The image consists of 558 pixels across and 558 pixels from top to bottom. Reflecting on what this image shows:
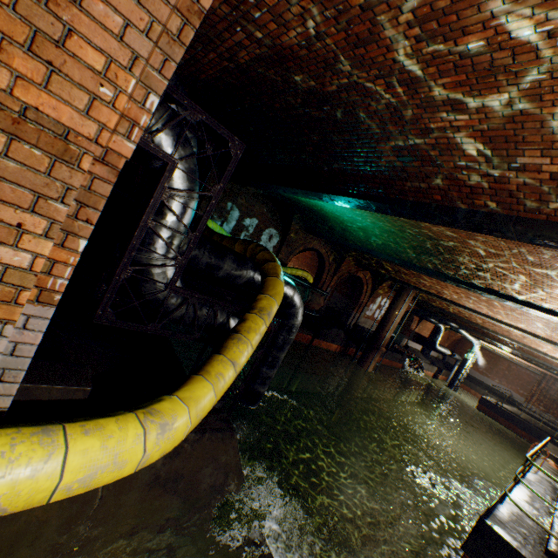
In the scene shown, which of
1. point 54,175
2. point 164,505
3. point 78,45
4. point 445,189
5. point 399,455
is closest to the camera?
point 78,45

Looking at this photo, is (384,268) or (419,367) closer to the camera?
(384,268)

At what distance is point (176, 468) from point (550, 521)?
8780mm

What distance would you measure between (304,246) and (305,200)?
6319mm

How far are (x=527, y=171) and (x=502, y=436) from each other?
29281mm

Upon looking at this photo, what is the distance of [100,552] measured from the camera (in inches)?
77.8

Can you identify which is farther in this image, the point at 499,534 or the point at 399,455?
the point at 399,455

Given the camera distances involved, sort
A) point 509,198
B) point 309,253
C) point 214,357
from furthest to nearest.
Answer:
point 309,253, point 509,198, point 214,357

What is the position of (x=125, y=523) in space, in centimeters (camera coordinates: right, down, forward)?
(-120, 192, 220)

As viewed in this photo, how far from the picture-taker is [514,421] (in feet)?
75.4

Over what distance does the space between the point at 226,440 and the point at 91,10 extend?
12.0 ft

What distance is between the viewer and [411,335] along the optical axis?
28391mm

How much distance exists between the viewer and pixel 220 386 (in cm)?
296

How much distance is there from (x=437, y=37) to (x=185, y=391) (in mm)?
3892

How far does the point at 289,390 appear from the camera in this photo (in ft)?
54.6

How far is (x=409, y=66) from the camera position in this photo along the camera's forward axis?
9.45 ft

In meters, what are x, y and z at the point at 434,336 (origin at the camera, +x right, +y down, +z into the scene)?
(14.67, 5.46, 26.30)

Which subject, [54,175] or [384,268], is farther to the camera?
[384,268]

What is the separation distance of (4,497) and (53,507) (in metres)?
0.95

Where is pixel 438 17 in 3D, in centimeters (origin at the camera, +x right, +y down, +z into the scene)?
(131, -215, 229)

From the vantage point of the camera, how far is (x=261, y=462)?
11.3 metres

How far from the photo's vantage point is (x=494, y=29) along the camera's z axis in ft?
7.17

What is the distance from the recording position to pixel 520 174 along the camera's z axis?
10.9 ft
